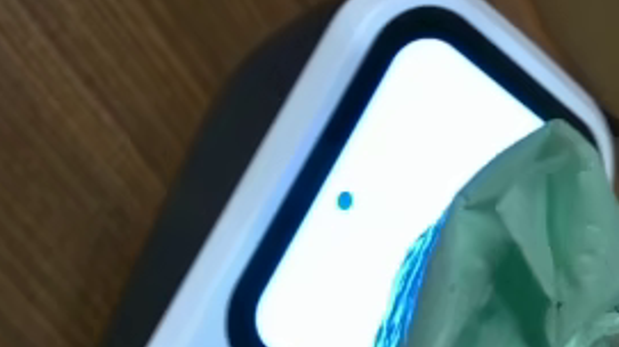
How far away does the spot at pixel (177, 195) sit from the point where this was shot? 20.3 cm.
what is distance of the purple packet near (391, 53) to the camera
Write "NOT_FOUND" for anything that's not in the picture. NOT_FOUND
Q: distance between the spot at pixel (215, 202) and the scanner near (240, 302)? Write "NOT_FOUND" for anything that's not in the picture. 2.2 cm.
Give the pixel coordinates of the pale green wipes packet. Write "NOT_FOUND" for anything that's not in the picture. (526, 323)
